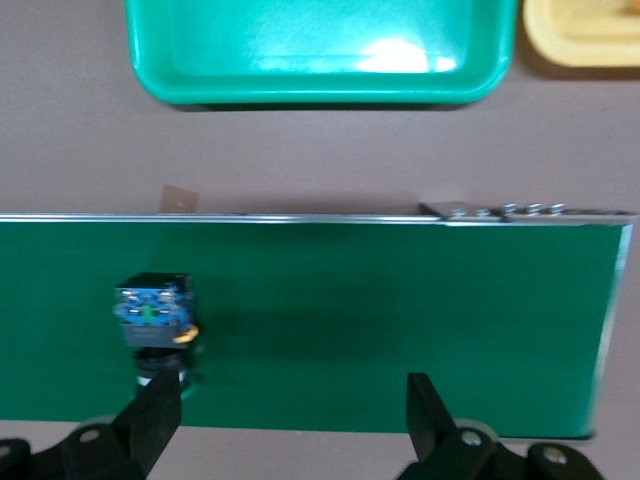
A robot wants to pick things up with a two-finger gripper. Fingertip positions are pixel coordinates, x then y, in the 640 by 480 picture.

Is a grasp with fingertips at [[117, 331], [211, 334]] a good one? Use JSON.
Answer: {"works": true}

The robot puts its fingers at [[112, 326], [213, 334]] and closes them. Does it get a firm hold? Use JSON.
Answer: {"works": true}

